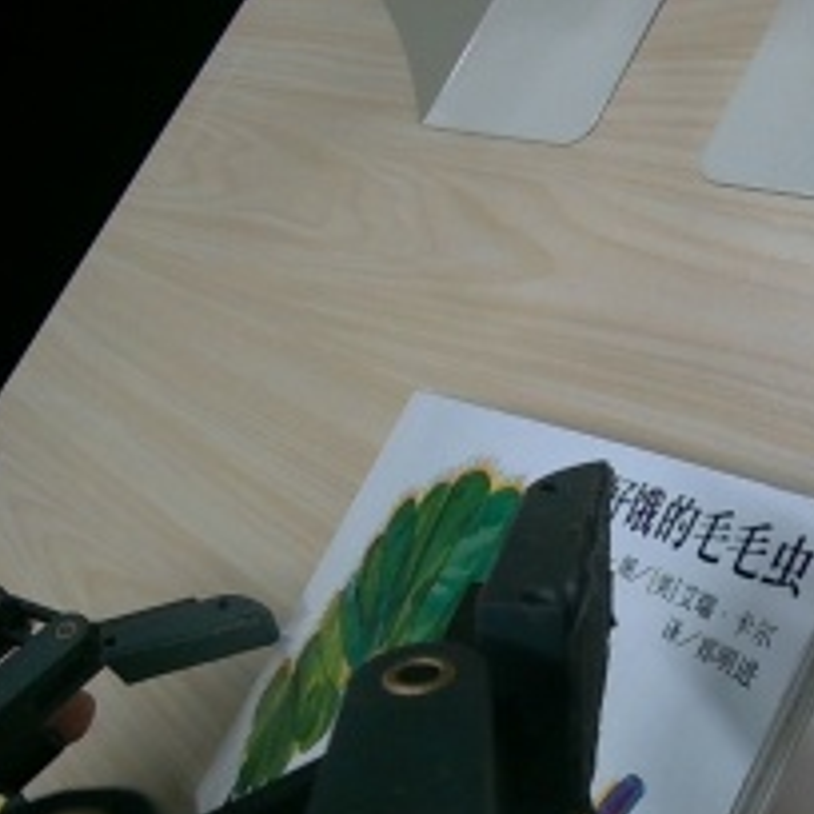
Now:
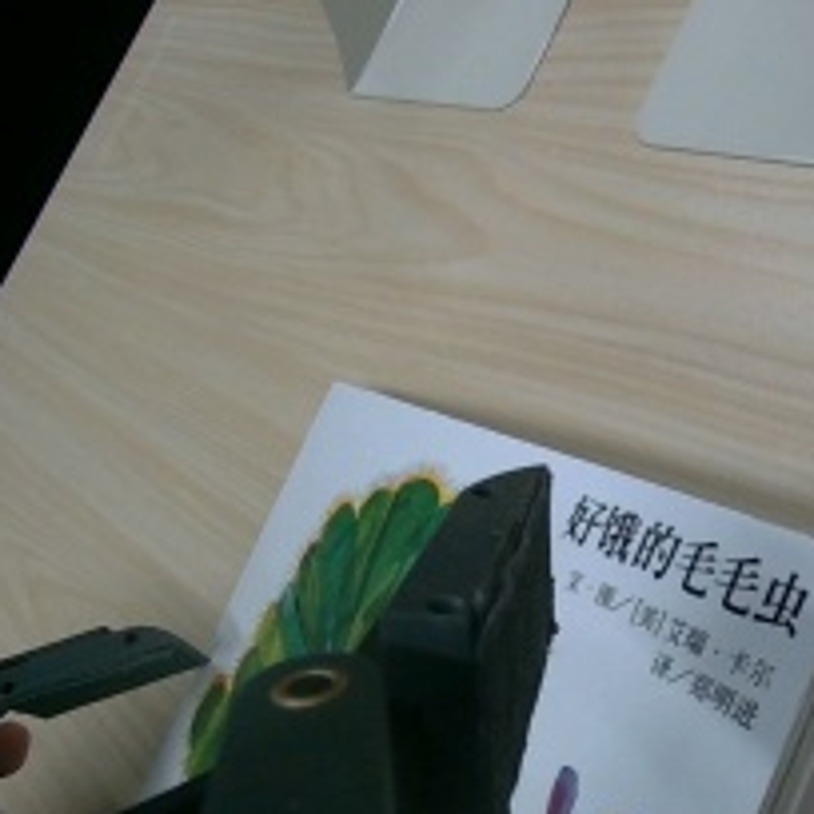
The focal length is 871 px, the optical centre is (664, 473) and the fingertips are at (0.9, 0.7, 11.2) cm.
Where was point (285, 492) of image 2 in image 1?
[361, 495]
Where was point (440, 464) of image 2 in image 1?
[494, 456]
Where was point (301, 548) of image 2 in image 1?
[368, 541]
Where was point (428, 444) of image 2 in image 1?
[489, 441]
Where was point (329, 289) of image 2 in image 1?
[397, 304]
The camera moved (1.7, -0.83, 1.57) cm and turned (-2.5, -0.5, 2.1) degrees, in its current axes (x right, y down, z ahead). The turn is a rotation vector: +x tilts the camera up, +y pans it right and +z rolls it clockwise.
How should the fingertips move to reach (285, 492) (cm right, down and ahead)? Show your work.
In image 1: (361, 495)
Lens distortion: small
Without the rotation = (361, 495) rotated by (2.5, 0.5, -2.1) degrees = (370, 468)
Shift in x = 370 - 285 = 85 px
Pixels from centre = 370 - 664 = -294 px
Depth = (focal length * move right - pixels from centre * move ahead) / shift = (871 * 1.7 - (-294) * 1.57) / 85 = (1480.7 - (-461.58)) / 85 = 1942.28 / 85 = 22.9 cm
Right of the camera = (x - centre x) * depth / focal length = (285 - 664) * 22.9 / 871 = -10.0 cm
Down from the camera = (y - centre y) * depth / focal length = (492 - 473) * 22.9 / 871 = 0.5 cm
Offset = (right, down, depth) - fingertips = (-10.0, 0.5, 22.9) - (0.9, 0.7, 11.2) = (-10.9, -0.2, 11.7) cm
Between the fingers? no
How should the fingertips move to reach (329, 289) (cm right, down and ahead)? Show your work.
In image 1: (397, 304)
Lens distortion: small
Without the rotation = (397, 304) rotated by (2.5, 0.5, -2.1) degrees = (396, 275)
Shift in x = 396 - 329 = 67 px
Pixels from centre = 396 - 664 = -268 px
Depth = (focal length * move right - pixels from centre * move ahead) / shift = (871 * 1.7 - (-268) * 1.57) / 67 = (1480.7 - (-420.76)) / 67 = 1901.46 / 67 = 28.4 cm
Right of the camera = (x - centre x) * depth / focal length = (329 - 664) * 28.4 / 871 = -10.9 cm
Down from the camera = (y - centre y) * depth / focal length = (289 - 473) * 28.4 / 871 = -6.0 cm
Offset = (right, down, depth) - fingertips = (-10.9, -6.0, 28.4) - (0.9, 0.7, 11.2) = (-11.8, -6.7, 17.2) cm
Between the fingers? no
